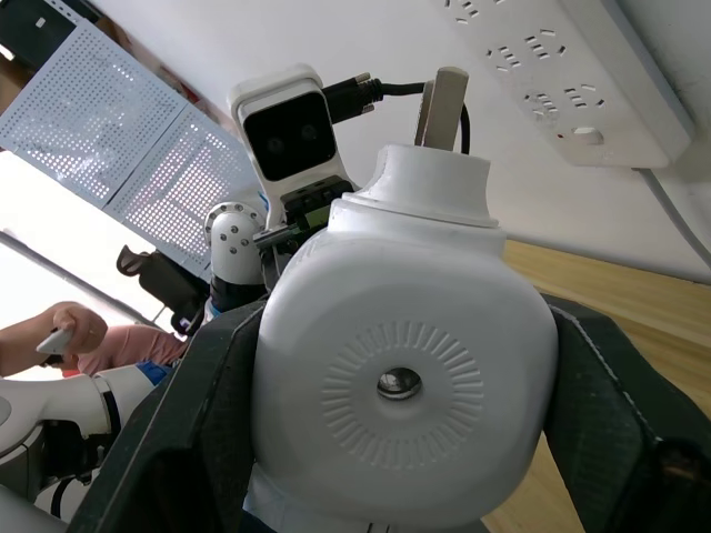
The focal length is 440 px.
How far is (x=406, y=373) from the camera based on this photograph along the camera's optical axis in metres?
0.08

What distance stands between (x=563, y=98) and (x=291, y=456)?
1.002 ft

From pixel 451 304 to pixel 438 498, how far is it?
0.04 meters

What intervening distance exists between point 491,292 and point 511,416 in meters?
0.02

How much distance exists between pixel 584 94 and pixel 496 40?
69 mm

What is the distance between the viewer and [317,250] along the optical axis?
3.18 inches

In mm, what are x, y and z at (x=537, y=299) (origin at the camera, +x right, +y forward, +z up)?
(33, 80, -6)

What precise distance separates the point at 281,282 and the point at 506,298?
0.04m

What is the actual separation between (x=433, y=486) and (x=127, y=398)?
0.36 meters

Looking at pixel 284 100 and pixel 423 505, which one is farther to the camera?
pixel 284 100

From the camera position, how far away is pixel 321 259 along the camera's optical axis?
7.8 cm

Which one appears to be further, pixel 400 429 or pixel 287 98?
pixel 287 98

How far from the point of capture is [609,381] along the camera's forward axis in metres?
0.07

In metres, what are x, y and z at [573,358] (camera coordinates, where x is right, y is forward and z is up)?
(0.039, 0.077, -0.016)

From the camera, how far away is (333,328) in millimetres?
76

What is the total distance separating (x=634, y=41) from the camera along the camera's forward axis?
236 mm

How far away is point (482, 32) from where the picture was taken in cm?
29.4

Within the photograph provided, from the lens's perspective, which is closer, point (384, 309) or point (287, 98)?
point (384, 309)

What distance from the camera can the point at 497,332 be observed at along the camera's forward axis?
3.00 inches

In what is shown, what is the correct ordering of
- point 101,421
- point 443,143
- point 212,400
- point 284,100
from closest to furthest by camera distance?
point 212,400 → point 443,143 → point 284,100 → point 101,421

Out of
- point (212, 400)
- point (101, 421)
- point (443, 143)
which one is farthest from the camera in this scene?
point (101, 421)

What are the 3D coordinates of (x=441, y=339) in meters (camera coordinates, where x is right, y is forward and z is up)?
(0.015, 0.077, -0.013)

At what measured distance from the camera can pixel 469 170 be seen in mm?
83
